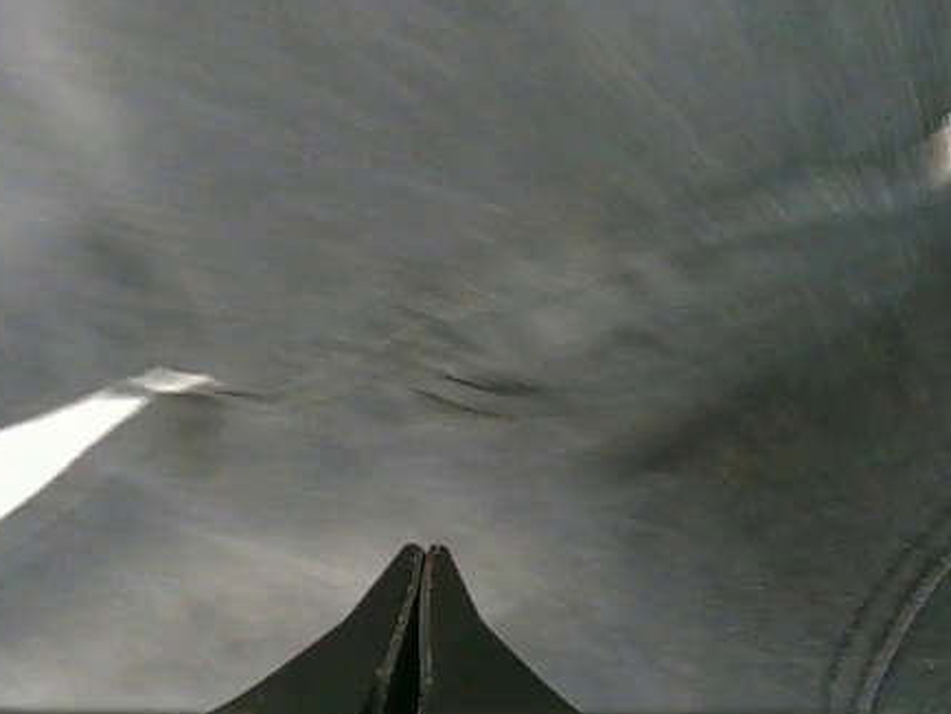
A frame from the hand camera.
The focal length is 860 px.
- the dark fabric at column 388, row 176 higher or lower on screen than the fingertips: higher
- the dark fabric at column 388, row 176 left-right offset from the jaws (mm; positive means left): 13
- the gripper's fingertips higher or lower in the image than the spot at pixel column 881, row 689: higher
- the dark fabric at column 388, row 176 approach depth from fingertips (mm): 116
